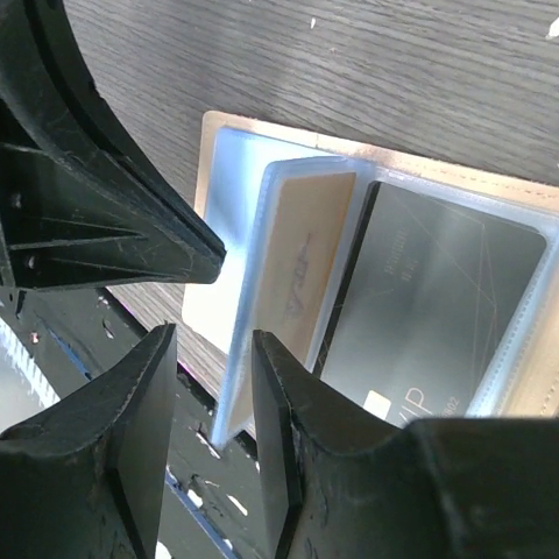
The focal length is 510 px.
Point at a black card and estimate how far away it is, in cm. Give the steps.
Pixel: (444, 262)
Edge pixels: (343, 286), (501, 338)
Size in pixels = sqrt((501 - 343)**2 + (338 - 286)**2) = 166 px
Actual size ~ 5.3 cm
Distance = focal length * actual size / size in pixels = 510 * 5.3 / 166 = 16.3 cm
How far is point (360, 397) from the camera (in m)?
0.184
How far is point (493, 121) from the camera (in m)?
0.147
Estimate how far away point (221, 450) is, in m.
0.254
